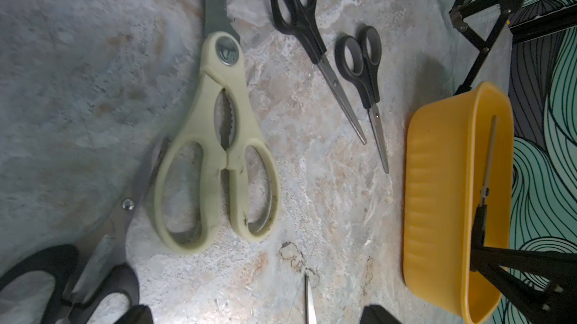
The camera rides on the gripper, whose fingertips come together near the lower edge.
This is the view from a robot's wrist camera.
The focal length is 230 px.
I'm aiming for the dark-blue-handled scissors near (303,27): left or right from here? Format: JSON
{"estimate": "right"}
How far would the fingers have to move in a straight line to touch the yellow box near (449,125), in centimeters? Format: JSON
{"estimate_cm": 26.3}
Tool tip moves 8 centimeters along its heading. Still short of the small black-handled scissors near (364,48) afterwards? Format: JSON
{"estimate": true}
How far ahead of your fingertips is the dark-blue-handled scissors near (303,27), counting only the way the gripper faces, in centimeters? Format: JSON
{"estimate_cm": 14.3}
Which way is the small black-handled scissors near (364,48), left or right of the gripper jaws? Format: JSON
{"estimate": "right"}
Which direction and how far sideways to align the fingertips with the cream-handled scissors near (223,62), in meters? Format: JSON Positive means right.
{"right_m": -0.019}
